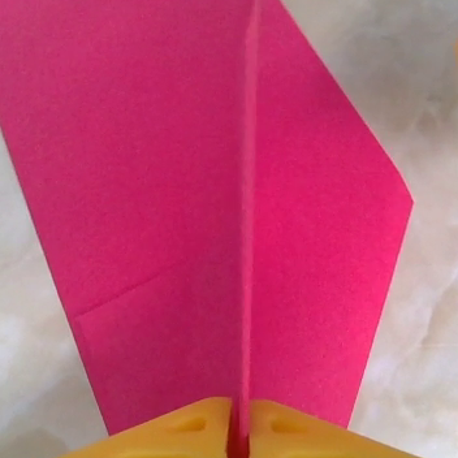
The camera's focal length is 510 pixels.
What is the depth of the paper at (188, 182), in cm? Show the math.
Physical size ≈ 9.8 cm
Edge pixels: (38, 235), (362, 123)
Size in the image = √((362 - 38)² + (235 - 123)²) = 343 px
Depth = focal length · physical size / size in the image = 510 · 9.8 / 343 = 14.6 cm
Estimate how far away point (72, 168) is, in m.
0.134
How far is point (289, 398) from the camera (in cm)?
12.2
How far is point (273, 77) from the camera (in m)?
0.156
